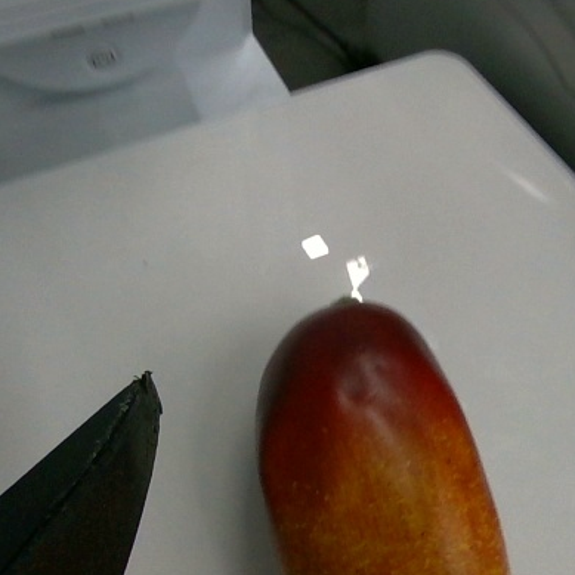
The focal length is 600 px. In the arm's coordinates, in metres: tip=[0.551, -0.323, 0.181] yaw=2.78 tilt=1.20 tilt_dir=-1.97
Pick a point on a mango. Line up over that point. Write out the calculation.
Mango: at (374, 476)
Spot straight below the gripper: (367, 482)
Gap right in the image: about 0.002 m
Gap up in the image: about 0.002 m
Image right, in the arm's axes = (cos(yaw), sin(yaw)) = (cos(2.78), sin(2.78)) = (-0.935, 0.354)
Image up, in the arm's axes = (-sin(yaw), cos(yaw)) = (-0.354, -0.935)
Move = gap right * image right + gap up * image up = 0.002 * (-0.935, 0.354) + 0.002 * (-0.354, -0.935) = (-0.003, -0.001) m
Target = tip + move = (0.551, -0.323) + (-0.003, -0.001) = (0.548, -0.324) m
Distance to move = sqrt((-0.003)^2 + (-0.001)^2) = 0.003 m
Already lined up (within 0.02 m)? 0.003 < 0.02, so yes
